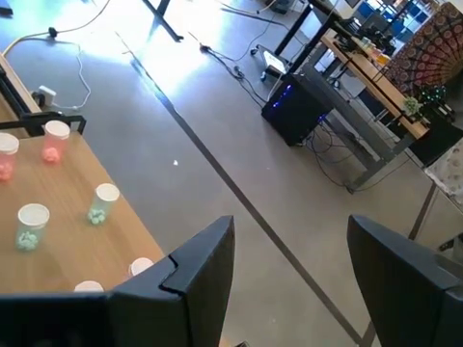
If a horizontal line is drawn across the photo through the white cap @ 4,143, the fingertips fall below it.
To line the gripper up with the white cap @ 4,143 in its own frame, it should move 30.2 cm left and 3.3 cm down.
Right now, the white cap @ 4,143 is 38.5 cm from the gripper tips.
